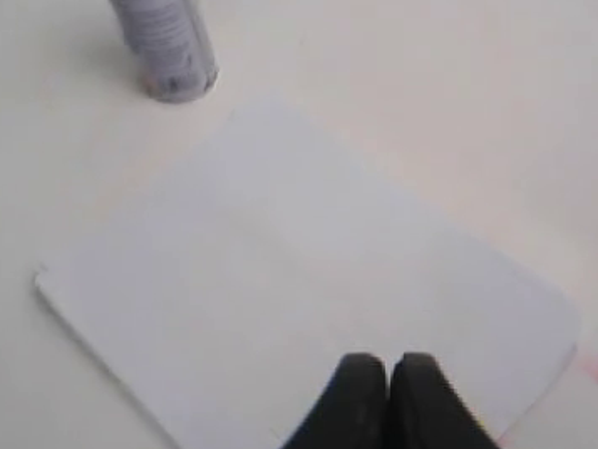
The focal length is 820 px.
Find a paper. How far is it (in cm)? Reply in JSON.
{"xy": [295, 277], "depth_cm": 56.7}
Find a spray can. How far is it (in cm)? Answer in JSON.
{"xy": [151, 5], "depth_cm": 61.2}
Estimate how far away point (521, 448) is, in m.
0.489
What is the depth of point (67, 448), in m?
0.511
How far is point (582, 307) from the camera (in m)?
0.540
